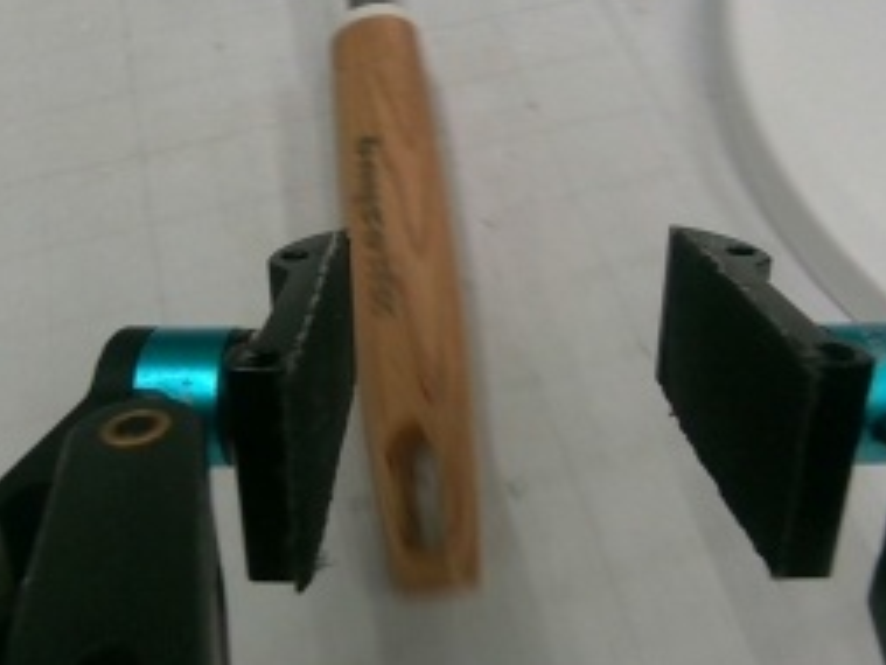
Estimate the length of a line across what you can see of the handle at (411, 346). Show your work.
True size ≈ 12.0 cm
Endpoints: (381, 12), (434, 591)
Apparent size = √((434 − 381)² + (591 − 12)²) = 581 px
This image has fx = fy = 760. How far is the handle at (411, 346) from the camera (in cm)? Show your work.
Depth = focal length × true size / apparent size = 760 × 12.0 / 581 = 15.7 cm
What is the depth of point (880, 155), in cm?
16.8
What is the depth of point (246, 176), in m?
0.179
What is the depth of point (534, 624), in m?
0.132
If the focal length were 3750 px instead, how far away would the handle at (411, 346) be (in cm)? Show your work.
Depth = focal length × true size / apparent size = 3750 × 12.0 / 581 = 77.5 cm
